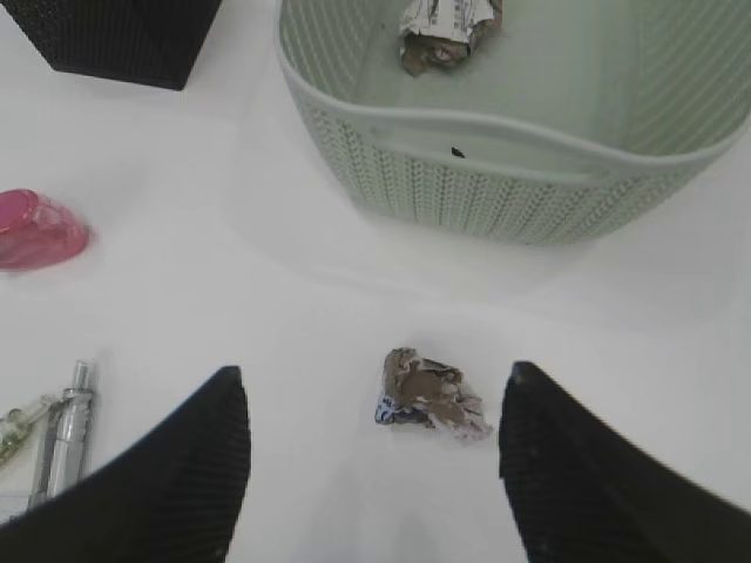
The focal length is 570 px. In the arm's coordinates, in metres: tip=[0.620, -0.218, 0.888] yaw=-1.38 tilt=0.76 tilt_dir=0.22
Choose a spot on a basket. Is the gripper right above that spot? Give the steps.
Basket: at (582, 114)
Spot straight below the gripper: (376, 411)
Error right in the image ≈ 0.100 m
Error up in the image ≈ 0.136 m
Image right, in the arm's axes = (cos(yaw), sin(yaw)) = (cos(-1.38), sin(-1.38)) = (0.190, -0.982)
Image up, in the arm's axes = (-sin(yaw), cos(yaw)) = (0.982, 0.190)
Move = error right × image right + error up × image up = 0.100 × (0.190, -0.982) + 0.136 × (0.982, 0.190) = (0.153, -0.072) m
Goal = tip + move = (0.620, -0.218) + (0.153, -0.072) = (0.773, -0.290) m
Length of the move = √(0.153² + (-0.072)²) = 0.169 m
Lined up (within 0.02 m)? 0.169 ≥ 0.02, so no
